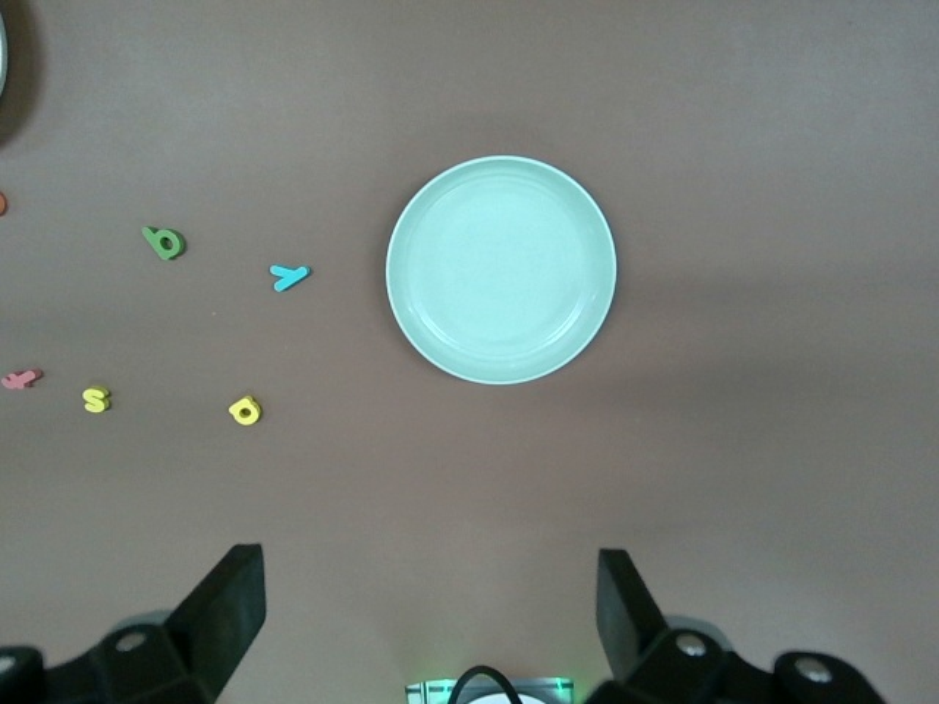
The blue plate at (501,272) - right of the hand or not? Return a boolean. true
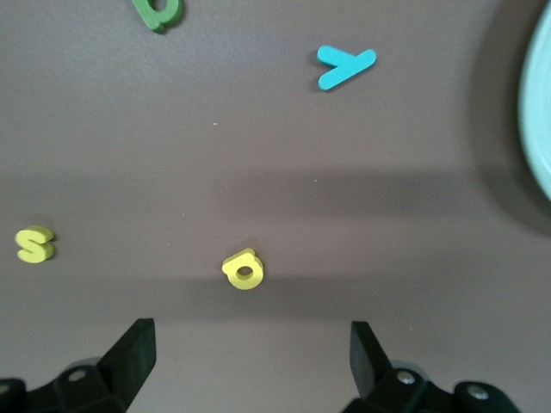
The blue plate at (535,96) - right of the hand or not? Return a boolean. true
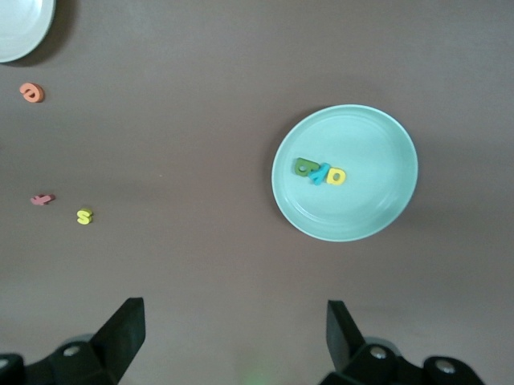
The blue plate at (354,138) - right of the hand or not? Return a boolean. true
